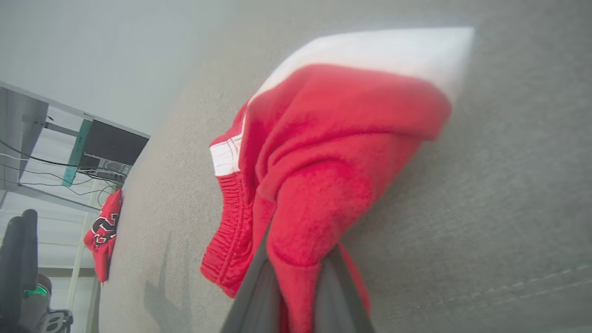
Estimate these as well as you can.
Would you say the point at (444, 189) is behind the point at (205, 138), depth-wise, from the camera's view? No.
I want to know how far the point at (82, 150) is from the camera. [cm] 114.7 cm.
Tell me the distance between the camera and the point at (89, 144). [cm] 117.5 cm.
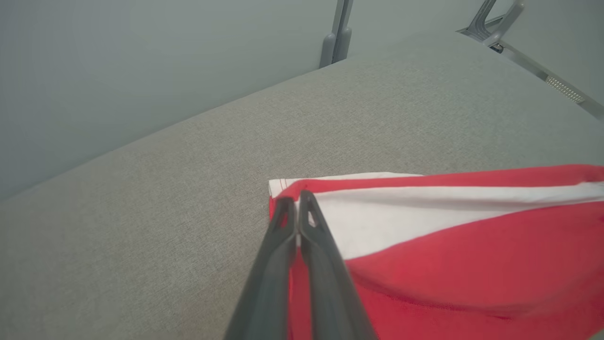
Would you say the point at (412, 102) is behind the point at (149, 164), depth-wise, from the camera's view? Yes.
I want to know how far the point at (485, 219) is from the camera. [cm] 21.6 cm.
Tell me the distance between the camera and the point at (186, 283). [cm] 18.5 cm.
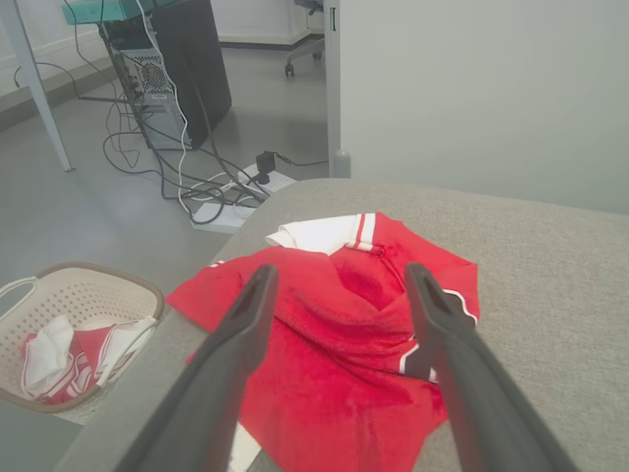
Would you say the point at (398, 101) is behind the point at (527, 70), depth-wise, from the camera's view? Yes.
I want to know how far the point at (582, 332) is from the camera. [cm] 21.1 cm.
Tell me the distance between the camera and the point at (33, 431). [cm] 56.7 cm.
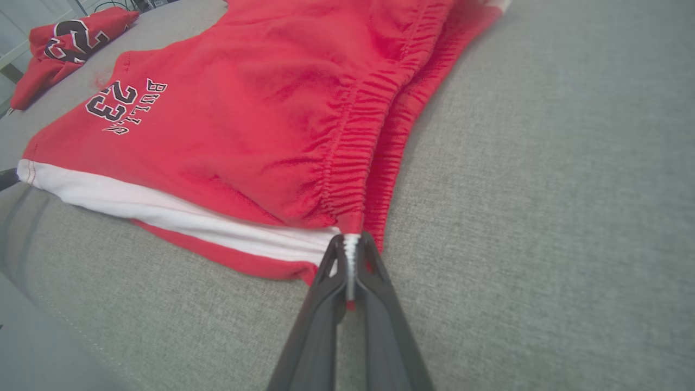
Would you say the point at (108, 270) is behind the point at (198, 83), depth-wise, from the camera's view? No.
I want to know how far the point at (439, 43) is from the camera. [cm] 14.2 cm.
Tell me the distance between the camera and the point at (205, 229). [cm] 12.8 cm.
